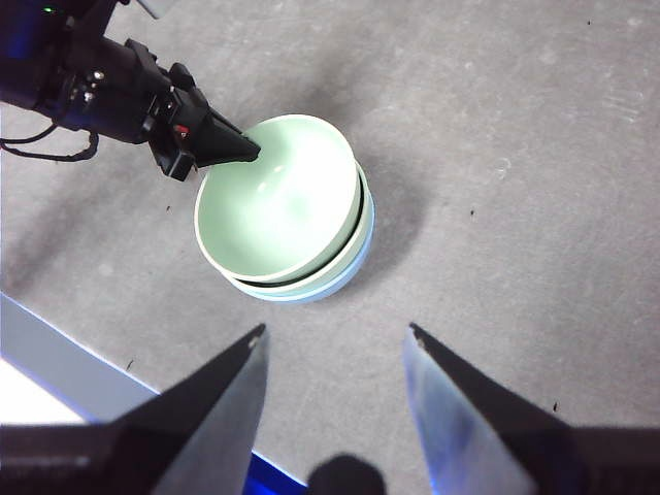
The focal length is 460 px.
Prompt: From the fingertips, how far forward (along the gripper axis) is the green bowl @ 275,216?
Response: About 26.8 cm.

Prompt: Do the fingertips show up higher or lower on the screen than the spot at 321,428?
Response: Higher.

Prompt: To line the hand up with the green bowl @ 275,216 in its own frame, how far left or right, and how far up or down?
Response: Left 5.3 cm, then down 4.8 cm.

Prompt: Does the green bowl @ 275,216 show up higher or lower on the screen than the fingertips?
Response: Higher.

